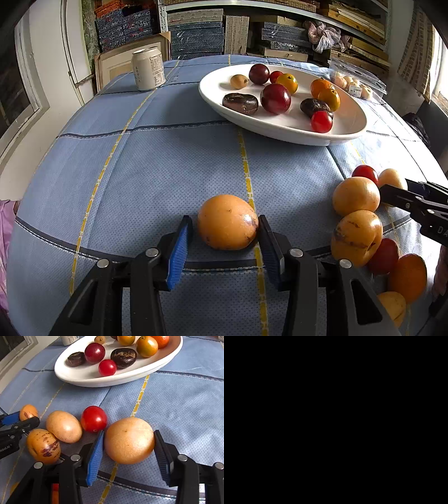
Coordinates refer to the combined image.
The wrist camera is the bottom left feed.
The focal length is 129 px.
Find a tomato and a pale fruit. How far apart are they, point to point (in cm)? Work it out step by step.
Tomato: at (94, 419), depth: about 13.1 cm
Pale fruit: at (129, 441), depth: about 10.0 cm
Gap across the image: about 3.9 cm
Depth gap = 13.1 - 10.0 = 3.1 cm
Total distance = sqrt(gap across the image^2 + depth gap^2) = sqrt(3.9^2 + 3.1^2) = 5.0 cm
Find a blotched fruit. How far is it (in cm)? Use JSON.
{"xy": [43, 446], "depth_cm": 10.7}
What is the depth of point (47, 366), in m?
0.322
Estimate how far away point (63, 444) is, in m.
0.142
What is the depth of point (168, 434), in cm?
12.9
